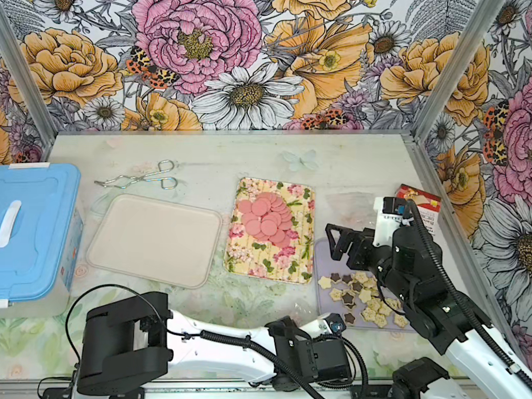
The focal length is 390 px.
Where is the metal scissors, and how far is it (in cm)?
(164, 167), 115.6 cm
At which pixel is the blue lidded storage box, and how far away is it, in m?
(13, 247), 0.788 m
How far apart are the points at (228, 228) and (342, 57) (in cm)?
56.3
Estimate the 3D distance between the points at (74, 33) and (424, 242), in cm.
93.9
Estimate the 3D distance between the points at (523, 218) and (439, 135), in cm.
39.0
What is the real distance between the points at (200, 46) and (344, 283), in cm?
70.9
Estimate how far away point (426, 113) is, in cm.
120.1
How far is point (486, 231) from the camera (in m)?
0.98
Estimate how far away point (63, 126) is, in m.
1.26
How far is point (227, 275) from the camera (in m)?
0.93
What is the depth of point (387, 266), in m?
0.66
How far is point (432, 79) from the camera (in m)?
1.14
